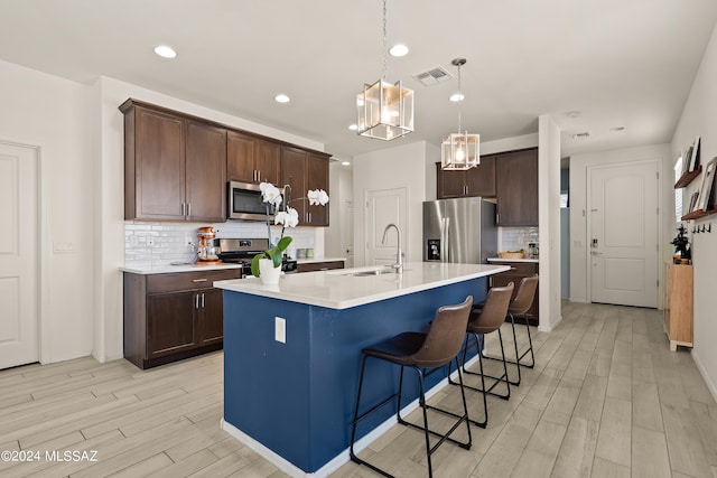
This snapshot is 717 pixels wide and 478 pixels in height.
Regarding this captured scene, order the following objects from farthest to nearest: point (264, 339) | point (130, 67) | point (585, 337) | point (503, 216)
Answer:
point (503, 216), point (585, 337), point (130, 67), point (264, 339)

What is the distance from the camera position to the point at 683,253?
3.93m

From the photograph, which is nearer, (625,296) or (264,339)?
(264,339)

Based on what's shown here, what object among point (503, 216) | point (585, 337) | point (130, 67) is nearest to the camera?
point (130, 67)

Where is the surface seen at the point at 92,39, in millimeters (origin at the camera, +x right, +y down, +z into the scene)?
(-2053, -1538, 2832)

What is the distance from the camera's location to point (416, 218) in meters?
5.86

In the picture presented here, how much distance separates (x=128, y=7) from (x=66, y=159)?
1.82 meters

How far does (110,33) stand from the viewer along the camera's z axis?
275cm

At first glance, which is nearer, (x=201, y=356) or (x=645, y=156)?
(x=201, y=356)

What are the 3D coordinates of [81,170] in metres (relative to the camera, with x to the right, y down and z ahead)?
(-2.71, -0.67, 3.58)

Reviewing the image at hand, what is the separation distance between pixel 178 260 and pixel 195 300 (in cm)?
73

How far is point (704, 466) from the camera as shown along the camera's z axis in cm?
188

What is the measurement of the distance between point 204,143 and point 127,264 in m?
1.46

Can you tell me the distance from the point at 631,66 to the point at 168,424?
460cm

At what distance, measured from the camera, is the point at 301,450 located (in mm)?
1779

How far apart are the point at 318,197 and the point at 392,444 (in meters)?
1.54

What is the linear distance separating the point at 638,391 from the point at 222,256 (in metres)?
4.14

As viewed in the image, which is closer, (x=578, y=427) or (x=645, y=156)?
(x=578, y=427)

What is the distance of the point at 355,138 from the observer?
221 inches

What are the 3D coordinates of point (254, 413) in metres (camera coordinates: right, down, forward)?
(-0.58, 0.97, 2.04)

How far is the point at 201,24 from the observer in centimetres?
264

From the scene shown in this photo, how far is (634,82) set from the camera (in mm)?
3586

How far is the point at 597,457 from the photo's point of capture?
76.7 inches
